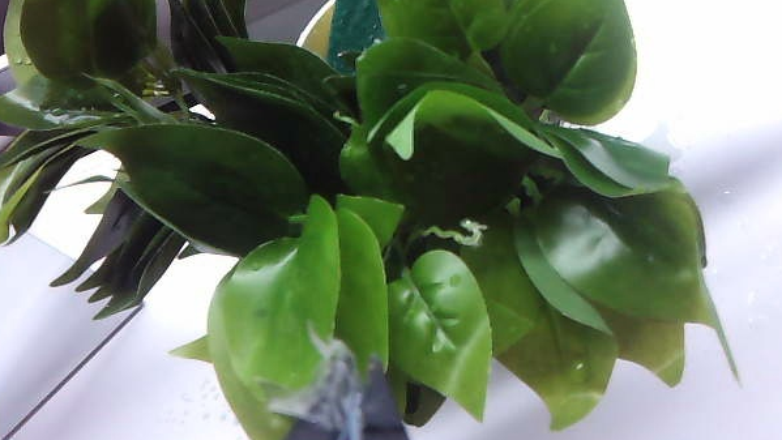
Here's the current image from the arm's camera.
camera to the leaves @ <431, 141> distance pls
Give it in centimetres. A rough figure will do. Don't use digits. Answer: seventeen centimetres
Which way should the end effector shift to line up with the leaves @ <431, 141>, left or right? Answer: right
